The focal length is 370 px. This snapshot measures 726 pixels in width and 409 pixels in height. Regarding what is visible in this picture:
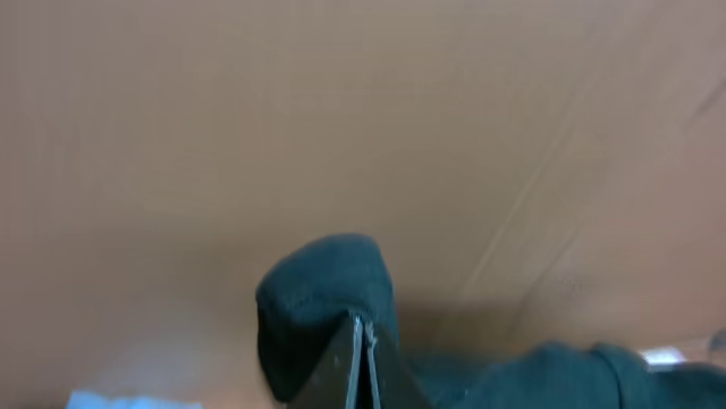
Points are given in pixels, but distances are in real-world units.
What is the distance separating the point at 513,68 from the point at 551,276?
0.35 meters

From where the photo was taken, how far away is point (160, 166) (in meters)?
0.28

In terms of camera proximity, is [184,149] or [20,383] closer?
[184,149]

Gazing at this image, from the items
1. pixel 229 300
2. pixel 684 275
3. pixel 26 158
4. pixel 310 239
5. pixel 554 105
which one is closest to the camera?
pixel 26 158

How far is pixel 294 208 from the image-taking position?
0.34 meters

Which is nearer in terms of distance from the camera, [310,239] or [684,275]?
[310,239]

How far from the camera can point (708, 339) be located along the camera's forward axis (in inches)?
33.72

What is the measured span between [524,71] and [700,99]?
22.4cm

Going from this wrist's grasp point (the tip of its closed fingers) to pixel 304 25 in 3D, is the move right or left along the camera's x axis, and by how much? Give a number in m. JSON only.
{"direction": "left", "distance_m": 0.038}

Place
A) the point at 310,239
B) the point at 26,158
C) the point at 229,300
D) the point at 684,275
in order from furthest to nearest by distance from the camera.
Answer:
the point at 684,275 → the point at 229,300 → the point at 310,239 → the point at 26,158

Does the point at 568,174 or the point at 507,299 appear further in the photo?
the point at 507,299

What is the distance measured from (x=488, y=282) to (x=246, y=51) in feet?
1.34

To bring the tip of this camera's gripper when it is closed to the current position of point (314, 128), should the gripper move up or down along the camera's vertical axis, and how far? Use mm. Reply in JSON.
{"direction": "up", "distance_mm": 94}

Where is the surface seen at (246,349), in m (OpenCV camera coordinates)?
(-0.155, 0.189, 0.483)

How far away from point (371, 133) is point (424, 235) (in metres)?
0.15

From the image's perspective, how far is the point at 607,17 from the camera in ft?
0.92

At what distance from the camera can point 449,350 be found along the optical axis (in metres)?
0.60

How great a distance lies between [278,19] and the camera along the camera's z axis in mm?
236

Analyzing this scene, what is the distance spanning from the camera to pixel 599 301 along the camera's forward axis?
615 millimetres

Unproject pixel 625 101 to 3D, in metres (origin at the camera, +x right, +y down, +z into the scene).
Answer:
(0.245, -0.097, 0.342)

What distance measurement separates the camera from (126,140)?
26.5cm

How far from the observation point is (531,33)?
0.902ft

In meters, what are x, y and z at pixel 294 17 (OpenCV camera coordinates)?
(-0.045, -0.121, 0.237)

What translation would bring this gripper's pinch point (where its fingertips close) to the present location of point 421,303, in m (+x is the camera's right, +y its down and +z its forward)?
(0.077, 0.098, 0.400)

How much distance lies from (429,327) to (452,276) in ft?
0.37

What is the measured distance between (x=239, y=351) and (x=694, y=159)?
610 millimetres

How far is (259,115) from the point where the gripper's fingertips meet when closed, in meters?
0.22
